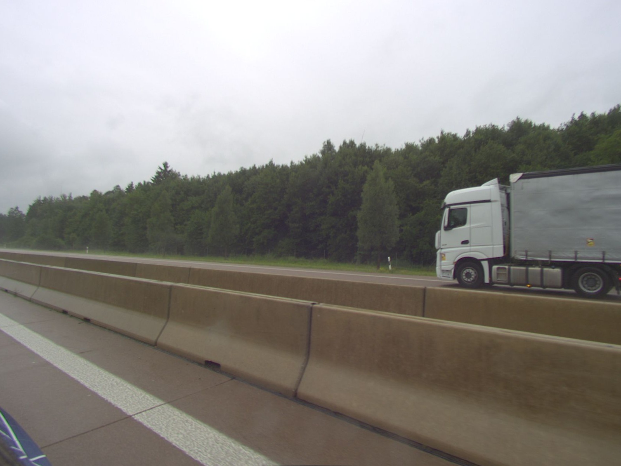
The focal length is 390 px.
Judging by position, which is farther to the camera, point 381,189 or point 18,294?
point 381,189

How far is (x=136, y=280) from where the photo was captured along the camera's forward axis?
10.8 metres

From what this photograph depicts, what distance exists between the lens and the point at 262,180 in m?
74.7

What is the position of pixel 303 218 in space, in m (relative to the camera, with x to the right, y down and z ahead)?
(-1.07, -2.28, 60.72)

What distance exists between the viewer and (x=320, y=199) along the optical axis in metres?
55.5

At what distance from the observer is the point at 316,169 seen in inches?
2479

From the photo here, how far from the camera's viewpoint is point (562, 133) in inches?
483

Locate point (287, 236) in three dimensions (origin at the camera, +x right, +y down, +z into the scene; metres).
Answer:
(-3.59, 0.54, 58.96)

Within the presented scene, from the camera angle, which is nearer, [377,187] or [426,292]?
[426,292]

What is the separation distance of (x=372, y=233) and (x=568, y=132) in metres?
24.7

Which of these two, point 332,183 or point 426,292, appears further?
point 332,183

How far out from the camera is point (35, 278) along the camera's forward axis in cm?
939

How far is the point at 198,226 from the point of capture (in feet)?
237

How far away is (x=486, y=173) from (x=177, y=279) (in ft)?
140

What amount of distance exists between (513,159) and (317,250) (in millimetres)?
29392

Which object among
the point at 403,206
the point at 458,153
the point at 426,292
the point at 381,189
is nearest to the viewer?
the point at 426,292

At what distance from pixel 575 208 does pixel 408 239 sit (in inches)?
1169

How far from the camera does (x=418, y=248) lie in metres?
41.7

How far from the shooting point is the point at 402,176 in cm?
4710

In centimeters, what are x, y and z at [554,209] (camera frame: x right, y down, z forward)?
(793, -76, 1256)

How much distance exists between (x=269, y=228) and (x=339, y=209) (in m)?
16.7

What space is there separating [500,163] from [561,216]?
33868 millimetres

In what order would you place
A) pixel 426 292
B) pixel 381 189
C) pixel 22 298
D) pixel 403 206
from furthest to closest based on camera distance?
pixel 403 206 → pixel 381 189 → pixel 426 292 → pixel 22 298
